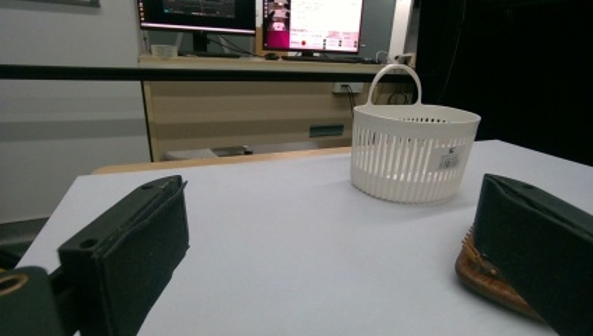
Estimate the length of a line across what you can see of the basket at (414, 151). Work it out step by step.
True size: about 14.2 cm
Opposite edges: (353, 119), (469, 155)
Size in the image = sqrt((469 - 353)^2 + (155 - 119)^2) = 121 px
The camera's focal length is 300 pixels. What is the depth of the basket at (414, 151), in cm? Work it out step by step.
Depth = focal length * true size / size in the image = 300 * 14.2 / 121 = 35.2 cm
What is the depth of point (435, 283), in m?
0.235
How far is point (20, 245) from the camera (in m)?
1.248
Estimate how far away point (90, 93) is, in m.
1.206
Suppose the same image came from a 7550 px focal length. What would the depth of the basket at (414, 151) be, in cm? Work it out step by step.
Depth = focal length * true size / size in the image = 7550 * 14.2 / 121 = 886.0 cm
